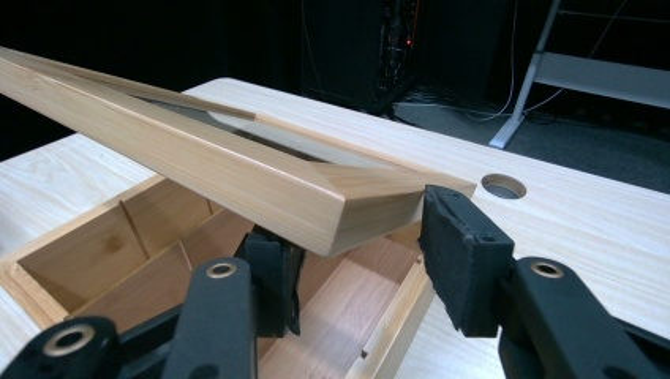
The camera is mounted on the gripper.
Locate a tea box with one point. (95,261)
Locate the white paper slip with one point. I'd need a view that shows the white paper slip, and this one doesn't.
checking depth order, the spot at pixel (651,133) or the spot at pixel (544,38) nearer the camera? It's the spot at pixel (544,38).
